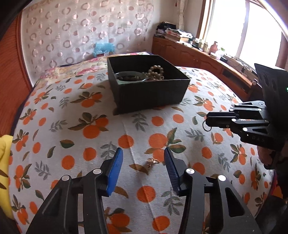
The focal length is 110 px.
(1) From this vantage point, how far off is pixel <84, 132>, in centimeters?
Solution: 15.0 centimeters
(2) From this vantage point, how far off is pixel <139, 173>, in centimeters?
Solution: 12.4 centimeters
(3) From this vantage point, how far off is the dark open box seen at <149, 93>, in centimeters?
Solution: 16.6 centimeters
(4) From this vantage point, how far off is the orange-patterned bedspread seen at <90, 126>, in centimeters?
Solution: 15.8 centimeters
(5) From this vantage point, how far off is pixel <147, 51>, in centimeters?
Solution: 192.9 centimeters
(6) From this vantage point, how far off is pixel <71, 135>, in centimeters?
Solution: 14.3 centimeters
